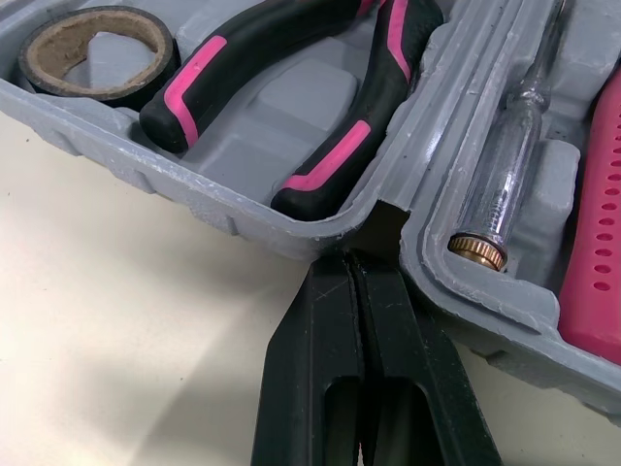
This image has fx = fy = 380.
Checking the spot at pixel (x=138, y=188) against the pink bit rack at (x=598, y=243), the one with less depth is the pink bit rack at (x=598, y=243).
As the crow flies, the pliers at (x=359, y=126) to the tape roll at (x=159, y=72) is 0.056 m.
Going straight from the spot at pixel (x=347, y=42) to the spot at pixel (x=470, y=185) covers 0.070 m.
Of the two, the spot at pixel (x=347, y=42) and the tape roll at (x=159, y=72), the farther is the spot at pixel (x=347, y=42).
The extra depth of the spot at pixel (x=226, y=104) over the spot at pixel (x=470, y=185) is 0.024 m.
